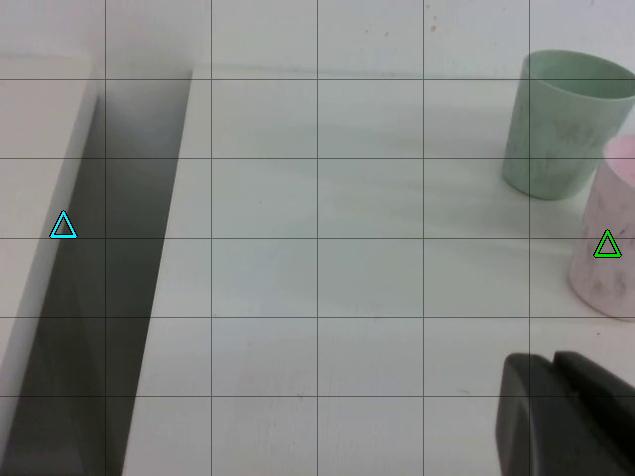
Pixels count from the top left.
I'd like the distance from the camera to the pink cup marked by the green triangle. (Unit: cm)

31.9 cm.

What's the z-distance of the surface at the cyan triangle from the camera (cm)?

40.0 cm.

